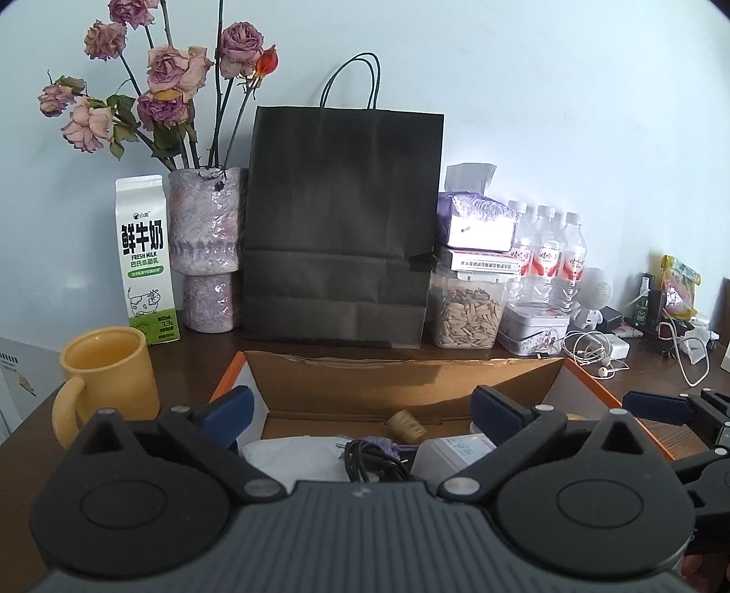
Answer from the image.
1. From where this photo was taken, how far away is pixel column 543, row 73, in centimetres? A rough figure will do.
~45 cm.
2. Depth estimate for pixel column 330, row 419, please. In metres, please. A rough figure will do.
~0.31 m.
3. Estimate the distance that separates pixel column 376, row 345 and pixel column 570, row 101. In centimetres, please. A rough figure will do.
~58 cm.
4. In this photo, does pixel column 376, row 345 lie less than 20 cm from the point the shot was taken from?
No.
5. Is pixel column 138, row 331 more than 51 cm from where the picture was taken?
No.
